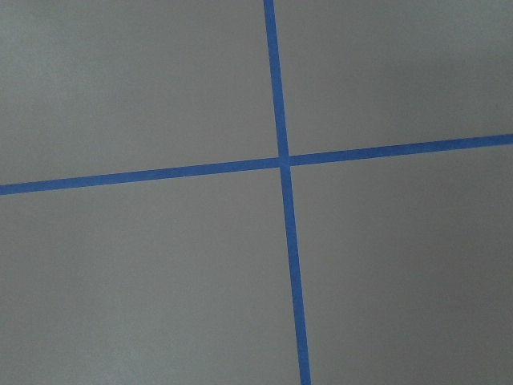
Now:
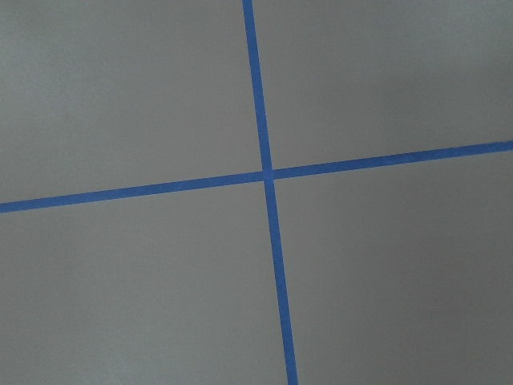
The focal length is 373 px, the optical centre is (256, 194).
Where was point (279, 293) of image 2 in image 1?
[293, 283]
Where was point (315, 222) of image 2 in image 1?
[332, 211]
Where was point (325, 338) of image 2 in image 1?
[339, 330]
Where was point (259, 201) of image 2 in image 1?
[274, 188]
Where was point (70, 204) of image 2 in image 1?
[79, 186]
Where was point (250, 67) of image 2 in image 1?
[268, 49]
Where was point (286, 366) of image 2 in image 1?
[298, 357]
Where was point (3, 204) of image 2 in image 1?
[11, 186]
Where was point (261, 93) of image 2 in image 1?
[279, 76]
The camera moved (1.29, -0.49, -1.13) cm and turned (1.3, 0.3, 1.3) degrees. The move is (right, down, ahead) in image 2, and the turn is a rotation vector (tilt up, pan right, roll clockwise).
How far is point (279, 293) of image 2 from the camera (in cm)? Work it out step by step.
In image 1: (293, 283)
Lens distortion: small
Without the rotation = (293, 283) rotated by (-1.3, -0.3, -1.3) degrees = (293, 291)
Shift in x = 293 − 279 = 14 px
Pixels from centre = 293 − 256 = 37 px
Depth = (focal length × move right − pixels from centre × move ahead) ÷ shift = (373 × 1.29 − 37 × (-1.13)) ÷ 14 = (481.17 − (-41.81)) ÷ 14 = 522.98 ÷ 14 = 37.4 cm
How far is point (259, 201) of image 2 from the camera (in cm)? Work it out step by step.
In image 1: (274, 188)
Lens distortion: small
Without the rotation = (274, 188) rotated by (-1.3, -0.3, -1.3) degrees = (272, 196)
Shift in x = 272 − 259 = 13 px
Pixels from centre = 272 − 256 = 16 px
Depth = (focal length × move right − pixels from centre × move ahead) ÷ shift = (373 × 1.29 − 16 × (-1.13)) ÷ 13 = (481.17 − (-18.08)) ÷ 13 = 499.25 ÷ 13 = 38.4 cm
